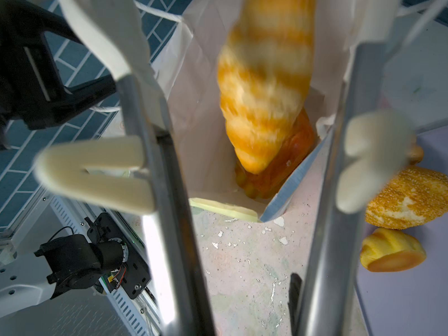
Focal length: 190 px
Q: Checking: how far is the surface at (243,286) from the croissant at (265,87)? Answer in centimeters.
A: 36.1 centimeters.
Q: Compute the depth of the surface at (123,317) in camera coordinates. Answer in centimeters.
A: 44.8 centimeters.
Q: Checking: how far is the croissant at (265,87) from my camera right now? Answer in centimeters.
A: 13.9 centimeters.
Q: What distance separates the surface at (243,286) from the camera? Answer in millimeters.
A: 369 millimeters.
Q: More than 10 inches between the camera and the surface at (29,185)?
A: Yes.
